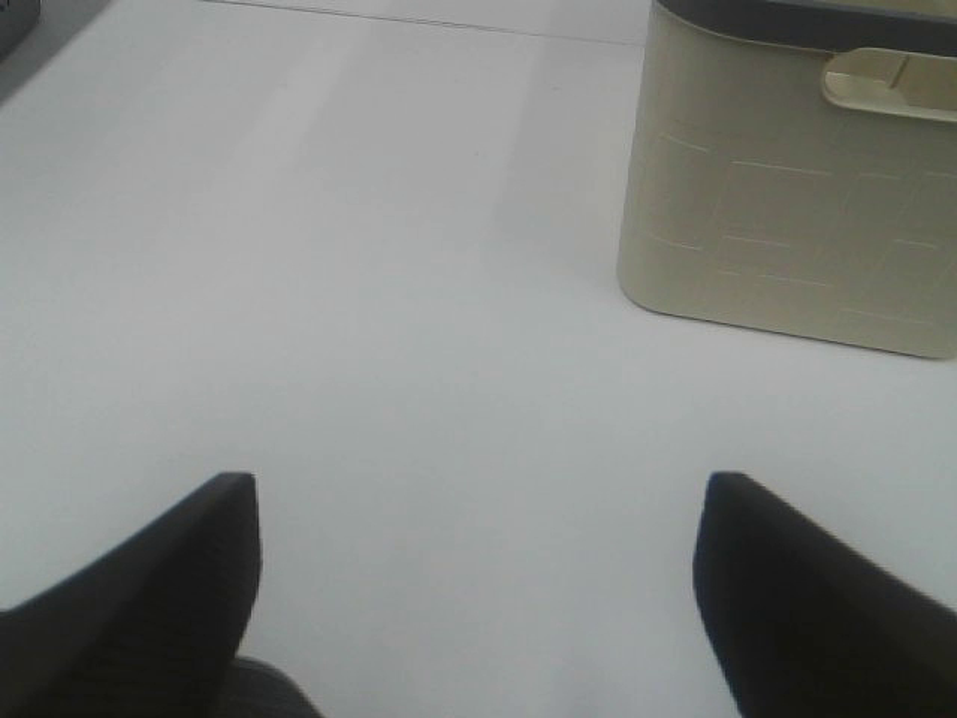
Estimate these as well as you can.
<question>The beige bin at <776, 225>: nearer than 7 in to the end effector's fingertips? (yes/no)</question>
<answer>no</answer>
